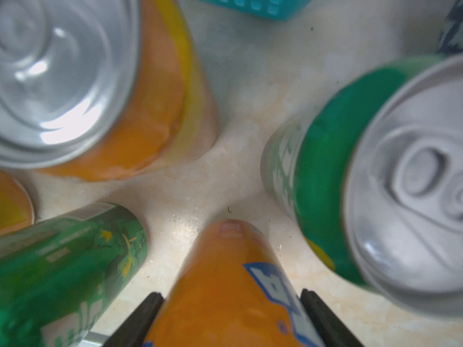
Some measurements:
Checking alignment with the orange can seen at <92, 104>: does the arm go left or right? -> left
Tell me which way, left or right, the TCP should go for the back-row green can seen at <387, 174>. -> right
